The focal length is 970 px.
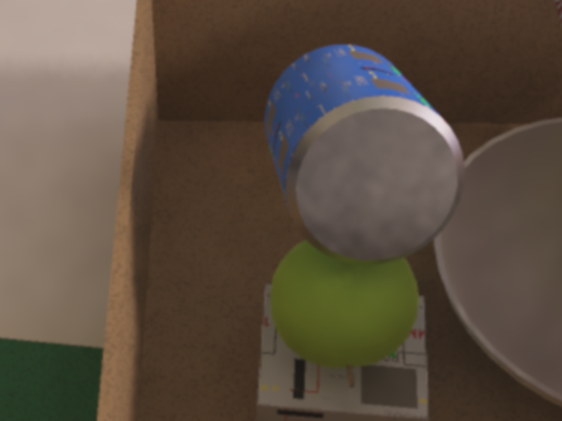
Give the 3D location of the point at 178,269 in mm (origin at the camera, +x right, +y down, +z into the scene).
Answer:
(-58, 34, 550)

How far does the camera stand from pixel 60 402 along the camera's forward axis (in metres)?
0.46

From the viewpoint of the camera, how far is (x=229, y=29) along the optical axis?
567mm

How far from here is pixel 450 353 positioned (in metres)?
0.53

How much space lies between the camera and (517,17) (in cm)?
57.0

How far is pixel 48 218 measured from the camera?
0.57 m

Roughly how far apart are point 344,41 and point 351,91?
0.18 m

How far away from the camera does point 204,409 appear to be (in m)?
0.49

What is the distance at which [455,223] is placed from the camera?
54.6 centimetres

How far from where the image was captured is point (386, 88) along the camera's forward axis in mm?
409

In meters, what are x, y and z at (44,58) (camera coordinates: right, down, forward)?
(-0.162, -0.104, 0.657)
